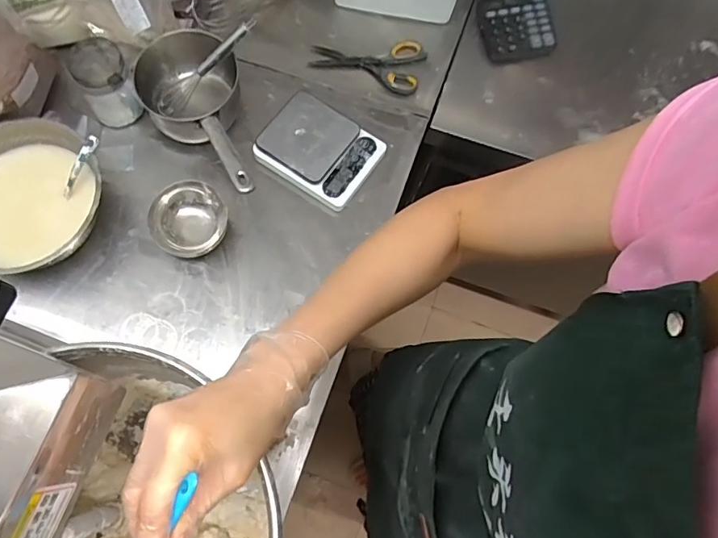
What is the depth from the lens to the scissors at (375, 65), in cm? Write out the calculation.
Edge pixels: (312, 47), (417, 79)
True span across the view ≈ 18.9 cm
Apparent span = √((417 − 312)² + (79 − 47)²) = 110 px
Focal length ≈ 490 px
Depth = focal length × true span / apparent span = 490 × 18.9 / 110 = 84.2 cm
